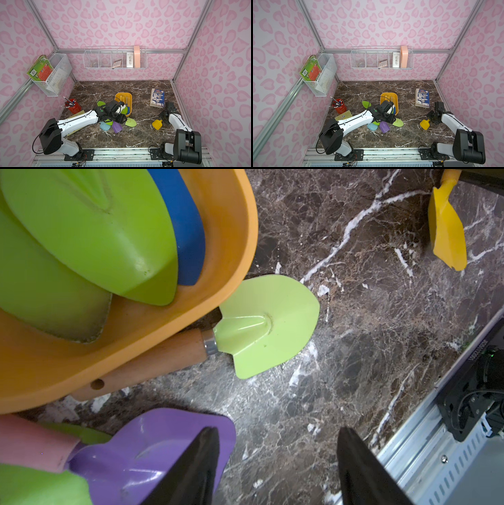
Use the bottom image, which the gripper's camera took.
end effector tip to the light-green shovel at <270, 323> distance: 10.0 cm
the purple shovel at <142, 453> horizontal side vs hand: left
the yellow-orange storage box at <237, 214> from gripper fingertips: 11.3 cm
